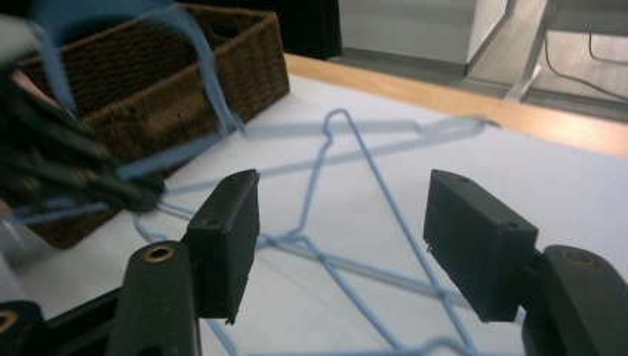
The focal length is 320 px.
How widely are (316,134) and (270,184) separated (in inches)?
4.07

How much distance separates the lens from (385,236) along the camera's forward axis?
0.992 ft

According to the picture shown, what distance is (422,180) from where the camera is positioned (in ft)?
1.14

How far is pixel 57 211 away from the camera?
318 mm

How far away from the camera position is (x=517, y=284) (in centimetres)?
7.2

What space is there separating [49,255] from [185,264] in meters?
0.38

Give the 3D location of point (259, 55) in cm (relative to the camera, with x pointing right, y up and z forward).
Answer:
(-7.3, 16.7, 44.1)

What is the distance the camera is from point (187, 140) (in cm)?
40.6

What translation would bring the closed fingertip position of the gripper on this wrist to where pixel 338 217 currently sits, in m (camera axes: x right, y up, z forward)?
(0.016, -0.034, 0.214)

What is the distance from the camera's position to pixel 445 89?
50.0 centimetres

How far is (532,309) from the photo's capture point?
68 millimetres

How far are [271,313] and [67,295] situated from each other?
0.20 metres

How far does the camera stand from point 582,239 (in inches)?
10.70

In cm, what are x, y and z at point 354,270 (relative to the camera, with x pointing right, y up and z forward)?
(3.6, -8.2, 28.2)

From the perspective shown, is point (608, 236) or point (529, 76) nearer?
point (608, 236)

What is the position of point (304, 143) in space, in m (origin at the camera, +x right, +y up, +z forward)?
(-0.012, 0.045, 0.422)

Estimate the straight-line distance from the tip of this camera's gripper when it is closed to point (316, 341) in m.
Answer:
0.18

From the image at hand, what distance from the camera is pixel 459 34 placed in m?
1.67

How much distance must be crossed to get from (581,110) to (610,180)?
4.600ft

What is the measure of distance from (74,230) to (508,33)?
241.3 cm

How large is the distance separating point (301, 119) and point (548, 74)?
169.7 cm

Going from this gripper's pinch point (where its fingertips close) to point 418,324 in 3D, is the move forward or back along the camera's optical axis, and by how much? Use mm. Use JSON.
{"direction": "forward", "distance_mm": 130}

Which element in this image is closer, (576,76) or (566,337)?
(566,337)

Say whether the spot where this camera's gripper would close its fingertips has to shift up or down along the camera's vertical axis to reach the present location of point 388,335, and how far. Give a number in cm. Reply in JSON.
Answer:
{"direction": "down", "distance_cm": 11.1}

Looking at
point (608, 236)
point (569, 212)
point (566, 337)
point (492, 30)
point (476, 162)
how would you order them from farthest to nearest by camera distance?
point (492, 30), point (476, 162), point (569, 212), point (608, 236), point (566, 337)

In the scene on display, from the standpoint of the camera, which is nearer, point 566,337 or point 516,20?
point 566,337

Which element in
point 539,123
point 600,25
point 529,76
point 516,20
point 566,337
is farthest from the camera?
point 516,20
